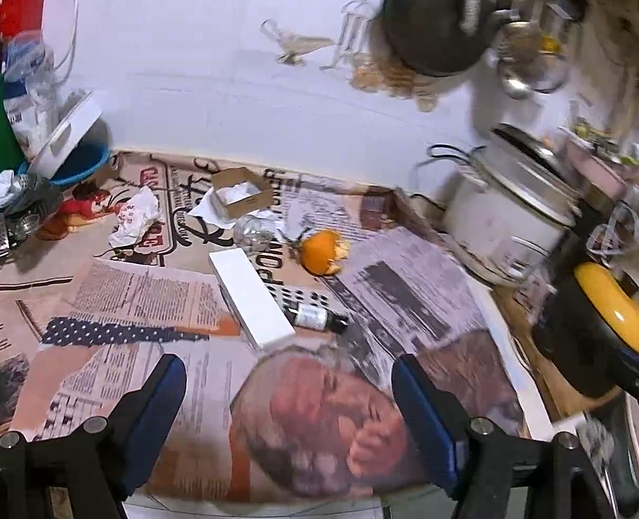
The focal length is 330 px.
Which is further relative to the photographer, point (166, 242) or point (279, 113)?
point (279, 113)

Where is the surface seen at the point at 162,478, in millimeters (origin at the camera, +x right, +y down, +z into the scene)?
(-133, 190, 214)

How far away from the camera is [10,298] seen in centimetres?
27.2

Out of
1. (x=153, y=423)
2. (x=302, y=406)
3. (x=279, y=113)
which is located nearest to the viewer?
(x=153, y=423)

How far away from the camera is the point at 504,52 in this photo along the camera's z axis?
1.483ft

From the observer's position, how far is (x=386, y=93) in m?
0.560

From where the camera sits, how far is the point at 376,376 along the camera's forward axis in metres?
0.367

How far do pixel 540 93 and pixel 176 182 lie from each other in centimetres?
77.3

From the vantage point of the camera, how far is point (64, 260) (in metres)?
0.349

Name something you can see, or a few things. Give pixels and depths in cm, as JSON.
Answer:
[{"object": "white box", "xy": [251, 301], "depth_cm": 37.9}, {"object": "small bottle", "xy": [315, 314], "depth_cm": 38.1}]

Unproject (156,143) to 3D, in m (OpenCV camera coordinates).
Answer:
(-0.311, -0.230, 0.554)

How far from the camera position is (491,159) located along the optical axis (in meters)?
0.529

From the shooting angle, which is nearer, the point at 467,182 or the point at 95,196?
the point at 95,196

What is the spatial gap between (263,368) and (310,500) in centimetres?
14.9

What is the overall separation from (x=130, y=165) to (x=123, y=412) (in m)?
0.618

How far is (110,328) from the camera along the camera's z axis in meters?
0.305

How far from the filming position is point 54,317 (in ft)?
0.933

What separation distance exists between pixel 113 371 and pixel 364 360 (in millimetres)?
284
